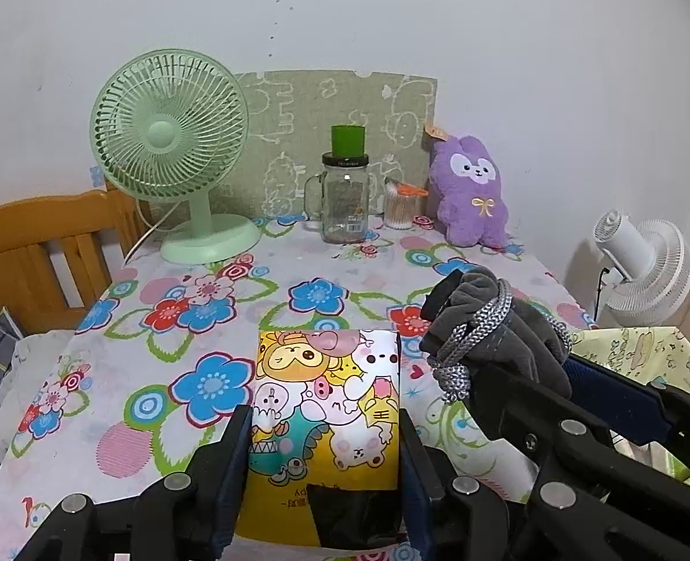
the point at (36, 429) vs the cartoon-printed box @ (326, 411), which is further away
the point at (36, 429)

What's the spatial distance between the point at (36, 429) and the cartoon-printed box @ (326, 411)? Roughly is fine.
approx. 340 millimetres

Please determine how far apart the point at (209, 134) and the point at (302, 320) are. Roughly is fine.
approx. 258 millimetres

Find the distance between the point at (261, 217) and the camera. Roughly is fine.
approx. 685 millimetres

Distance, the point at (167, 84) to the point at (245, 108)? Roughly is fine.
approx. 106 millimetres

